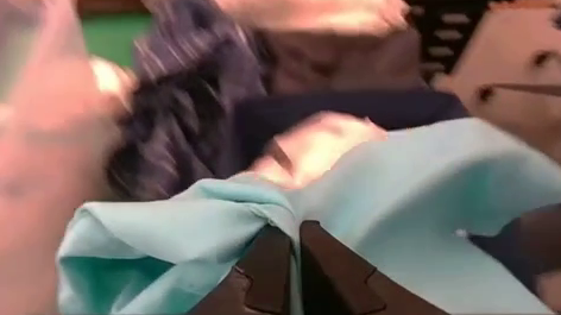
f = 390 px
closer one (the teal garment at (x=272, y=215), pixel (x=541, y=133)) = teal garment at (x=272, y=215)
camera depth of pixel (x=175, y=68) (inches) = 19.6
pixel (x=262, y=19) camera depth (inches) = 26.0
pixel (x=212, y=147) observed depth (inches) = 18.6
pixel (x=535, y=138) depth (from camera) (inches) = 66.1
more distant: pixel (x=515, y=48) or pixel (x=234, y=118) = pixel (x=515, y=48)
